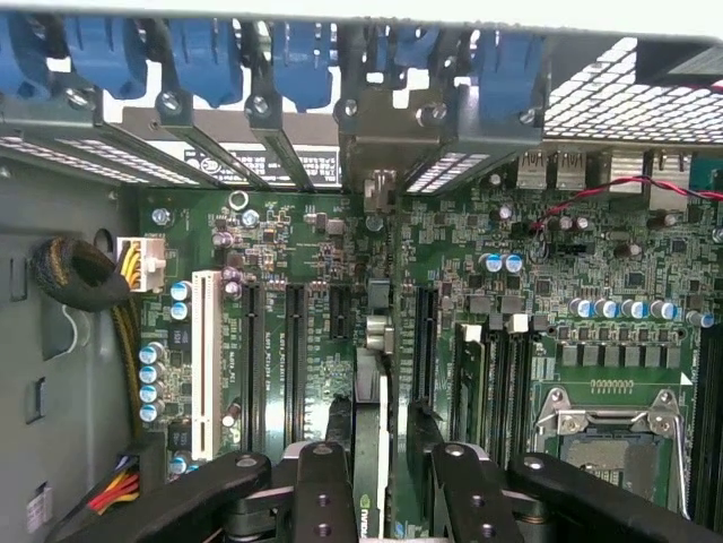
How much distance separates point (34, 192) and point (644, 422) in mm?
280

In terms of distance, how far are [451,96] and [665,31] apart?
0.046 meters

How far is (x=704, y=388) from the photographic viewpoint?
0.221 m

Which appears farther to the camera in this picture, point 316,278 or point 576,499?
point 316,278

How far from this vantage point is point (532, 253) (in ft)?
0.704

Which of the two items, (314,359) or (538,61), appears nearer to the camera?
(538,61)

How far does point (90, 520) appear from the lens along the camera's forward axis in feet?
0.544

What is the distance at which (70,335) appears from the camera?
168 millimetres

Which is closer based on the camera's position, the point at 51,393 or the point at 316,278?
the point at 51,393

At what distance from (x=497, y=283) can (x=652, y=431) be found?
0.109m

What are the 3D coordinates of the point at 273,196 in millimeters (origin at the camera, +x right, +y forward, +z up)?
(-41, 209, 38)

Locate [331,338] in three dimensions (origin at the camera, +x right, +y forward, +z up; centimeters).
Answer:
(-1.4, 21.1, -2.9)

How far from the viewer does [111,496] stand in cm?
17.7

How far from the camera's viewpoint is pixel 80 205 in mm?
174

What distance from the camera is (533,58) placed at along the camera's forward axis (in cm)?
8.7

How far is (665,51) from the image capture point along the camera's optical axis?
7.7 centimetres

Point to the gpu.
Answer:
(369, 451)

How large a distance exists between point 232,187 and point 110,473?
0.460ft
